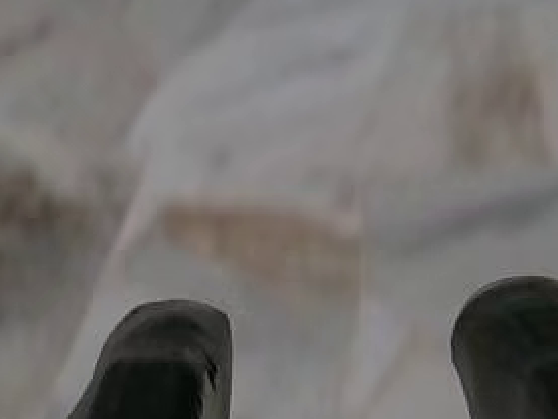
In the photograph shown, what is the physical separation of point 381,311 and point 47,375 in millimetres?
375

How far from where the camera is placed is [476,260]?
908 millimetres

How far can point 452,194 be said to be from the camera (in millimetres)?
971

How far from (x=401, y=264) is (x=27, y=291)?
44.1 centimetres

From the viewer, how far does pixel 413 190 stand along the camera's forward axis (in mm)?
982

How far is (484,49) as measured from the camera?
3.687 ft

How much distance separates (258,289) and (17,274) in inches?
11.76

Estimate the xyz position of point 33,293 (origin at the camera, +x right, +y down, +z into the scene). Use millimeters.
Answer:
(-291, 100, 962)

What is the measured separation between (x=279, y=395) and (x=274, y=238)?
0.20m

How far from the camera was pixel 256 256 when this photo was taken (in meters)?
0.95

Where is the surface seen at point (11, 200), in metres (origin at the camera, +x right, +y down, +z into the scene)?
(-0.347, -0.010, 1.062)

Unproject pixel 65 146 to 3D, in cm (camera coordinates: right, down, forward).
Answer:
(-28.8, -8.3, 111.4)

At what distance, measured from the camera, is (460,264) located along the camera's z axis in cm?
90.8

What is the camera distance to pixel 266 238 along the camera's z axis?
3.168 feet

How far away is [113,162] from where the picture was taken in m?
1.08

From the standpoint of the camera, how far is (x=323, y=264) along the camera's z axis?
3.061 ft

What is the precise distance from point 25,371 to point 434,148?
554mm
